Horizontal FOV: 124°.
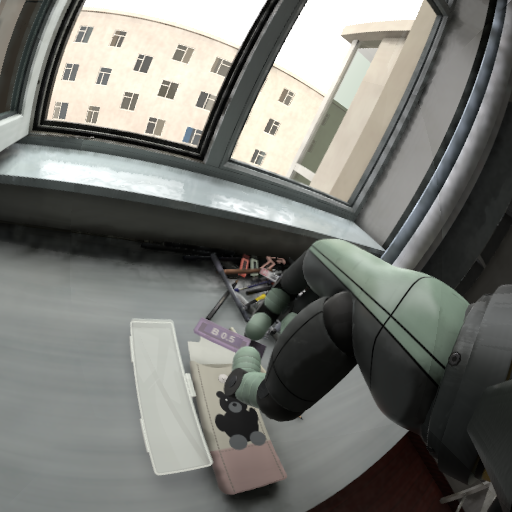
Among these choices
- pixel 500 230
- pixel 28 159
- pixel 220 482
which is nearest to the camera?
pixel 220 482

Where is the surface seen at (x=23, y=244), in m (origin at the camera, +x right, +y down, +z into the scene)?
(-0.405, -0.020, 0.271)

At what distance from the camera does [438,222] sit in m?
0.565

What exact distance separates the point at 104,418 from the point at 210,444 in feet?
0.371

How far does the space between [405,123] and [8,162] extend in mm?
1143

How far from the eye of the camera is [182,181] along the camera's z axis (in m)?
0.468

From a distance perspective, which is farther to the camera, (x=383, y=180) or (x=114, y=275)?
(x=383, y=180)

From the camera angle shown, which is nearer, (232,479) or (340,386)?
(232,479)

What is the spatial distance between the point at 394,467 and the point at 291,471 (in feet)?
4.485

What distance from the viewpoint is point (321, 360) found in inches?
3.32

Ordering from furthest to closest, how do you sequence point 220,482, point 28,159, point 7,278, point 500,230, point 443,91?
point 500,230 > point 443,91 > point 28,159 > point 7,278 > point 220,482

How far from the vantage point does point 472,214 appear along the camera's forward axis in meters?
0.614

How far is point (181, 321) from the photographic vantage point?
0.326m

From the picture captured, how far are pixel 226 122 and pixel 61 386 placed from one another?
0.584m

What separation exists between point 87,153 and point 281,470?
0.647 metres

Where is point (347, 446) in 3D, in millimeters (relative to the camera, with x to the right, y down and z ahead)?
(128, 266, 239)

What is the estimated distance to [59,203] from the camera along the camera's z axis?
0.318 metres

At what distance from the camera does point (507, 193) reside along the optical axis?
18.91 inches

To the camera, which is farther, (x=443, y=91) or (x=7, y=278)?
(x=443, y=91)

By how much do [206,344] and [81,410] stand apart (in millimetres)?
190

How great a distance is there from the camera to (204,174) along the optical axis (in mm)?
567

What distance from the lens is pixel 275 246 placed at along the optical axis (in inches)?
22.69

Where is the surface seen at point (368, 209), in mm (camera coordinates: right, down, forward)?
(429, -178, 825)
